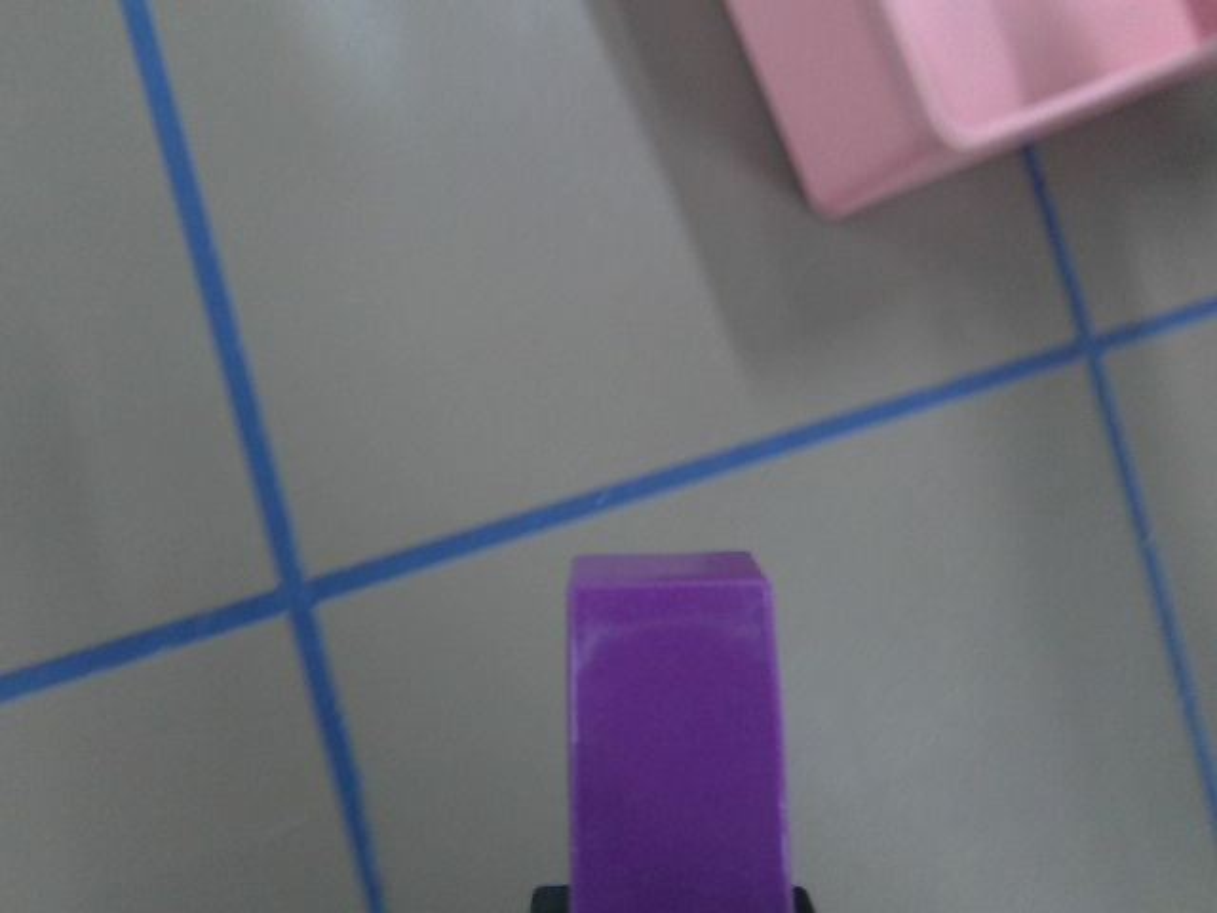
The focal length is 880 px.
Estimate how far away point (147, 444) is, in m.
0.34
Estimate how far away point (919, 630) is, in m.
0.42
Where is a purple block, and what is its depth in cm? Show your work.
Position in the image: (677, 788)
Opposite edges: (569, 735), (780, 732)
Size in pixels = √((780 - 569)² + (735 - 732)²) = 211 px
Actual size ≈ 3.1 cm
Depth = focal length × actual size / size in pixels = 880 × 3.1 / 211 = 12.9 cm
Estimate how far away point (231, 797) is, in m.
0.33
